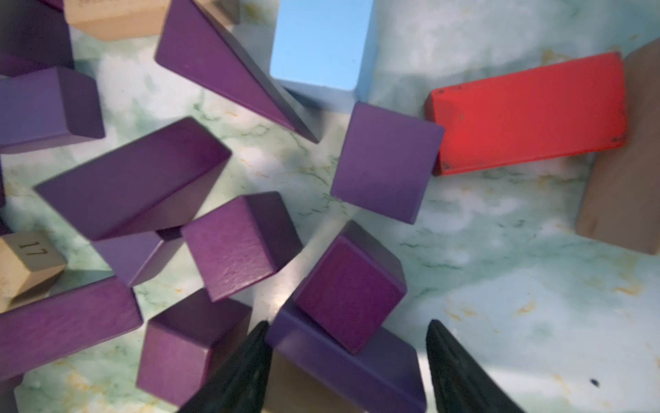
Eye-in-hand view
dist the light-blue block at (x=321, y=43) to the red block at (x=528, y=114)? In millimetres, please. Answer: 77 mm
dist the purple cube at (x=350, y=293) to point (x=370, y=216)? In millimetres, please. Answer: 36 mm
dist point (x=385, y=250) to the purple bar at (x=356, y=368)? In millimetres, please. Answer: 42 mm
dist point (x=276, y=253) to point (x=513, y=315)? In millimetres, please. Answer: 106 mm
dist point (x=296, y=383) to point (x=350, y=156)? In millimetres, please. Answer: 92 mm
Which has the larger distance to the camera, the purple cube at (x=350, y=293) or point (x=370, y=216)? Answer: Point (x=370, y=216)
Give me the depth of the light-blue block at (x=321, y=43). In millimetres, please. Answer: 76 mm
